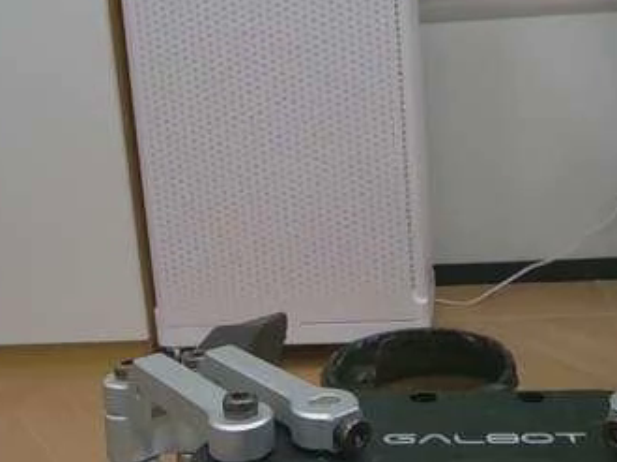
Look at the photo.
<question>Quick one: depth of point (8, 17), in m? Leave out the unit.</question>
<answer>1.47</answer>
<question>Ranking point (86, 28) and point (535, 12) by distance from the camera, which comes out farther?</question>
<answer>point (535, 12)</answer>
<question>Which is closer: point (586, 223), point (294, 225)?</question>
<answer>point (294, 225)</answer>
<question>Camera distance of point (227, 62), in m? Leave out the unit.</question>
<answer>1.41</answer>
